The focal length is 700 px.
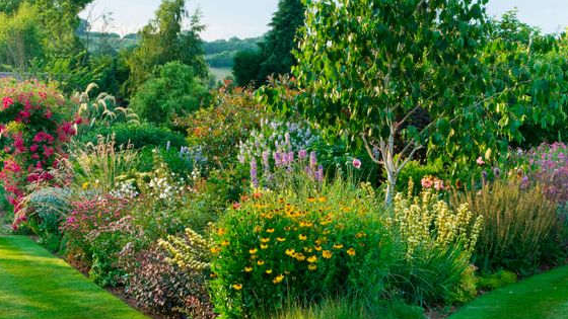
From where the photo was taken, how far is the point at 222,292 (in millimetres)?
5835

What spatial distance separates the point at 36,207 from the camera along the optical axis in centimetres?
1219

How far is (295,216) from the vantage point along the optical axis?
5.96 meters

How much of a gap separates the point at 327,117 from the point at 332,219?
230 centimetres

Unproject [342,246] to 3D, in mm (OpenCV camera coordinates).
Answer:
(484, 723, 5781)

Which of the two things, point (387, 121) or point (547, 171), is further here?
point (547, 171)

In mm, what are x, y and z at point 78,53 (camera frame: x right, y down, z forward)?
(-12412, -6444, 43249)

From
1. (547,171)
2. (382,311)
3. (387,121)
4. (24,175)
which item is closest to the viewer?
(382,311)

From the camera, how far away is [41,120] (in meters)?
14.1

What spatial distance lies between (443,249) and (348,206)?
1.49 meters

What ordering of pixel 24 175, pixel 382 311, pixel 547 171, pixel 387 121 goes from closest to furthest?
1. pixel 382 311
2. pixel 387 121
3. pixel 547 171
4. pixel 24 175

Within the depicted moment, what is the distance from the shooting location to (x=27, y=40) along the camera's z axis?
4489cm

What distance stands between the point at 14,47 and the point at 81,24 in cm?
854

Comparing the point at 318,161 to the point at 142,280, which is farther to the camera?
the point at 318,161

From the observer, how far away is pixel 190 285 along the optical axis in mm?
6663

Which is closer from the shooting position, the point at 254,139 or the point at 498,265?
the point at 498,265

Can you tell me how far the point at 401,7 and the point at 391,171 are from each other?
2.03 m

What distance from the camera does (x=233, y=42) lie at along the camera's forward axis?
46.3m

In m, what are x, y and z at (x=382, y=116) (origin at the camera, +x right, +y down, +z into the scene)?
(1.11, -0.48, 7.80)

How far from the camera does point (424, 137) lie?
782 cm

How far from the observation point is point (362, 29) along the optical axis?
7469 millimetres

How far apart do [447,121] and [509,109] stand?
67 centimetres

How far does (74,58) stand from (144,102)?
1163 centimetres
